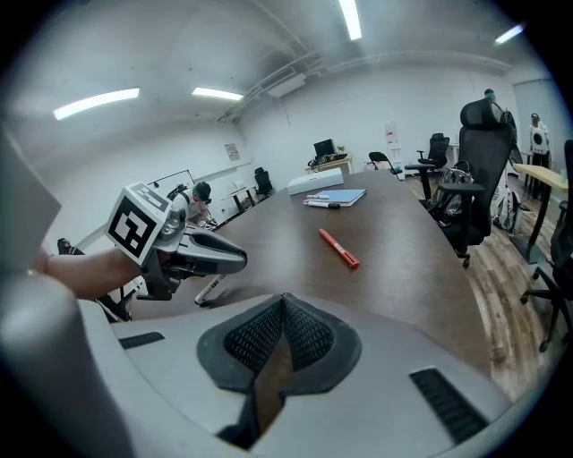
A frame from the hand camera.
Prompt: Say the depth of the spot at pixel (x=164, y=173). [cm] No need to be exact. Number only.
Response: 233

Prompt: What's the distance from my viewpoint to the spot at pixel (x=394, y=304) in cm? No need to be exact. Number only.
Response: 12

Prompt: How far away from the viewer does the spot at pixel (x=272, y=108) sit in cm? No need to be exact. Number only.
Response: 329

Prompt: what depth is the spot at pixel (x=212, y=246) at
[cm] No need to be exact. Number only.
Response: 22

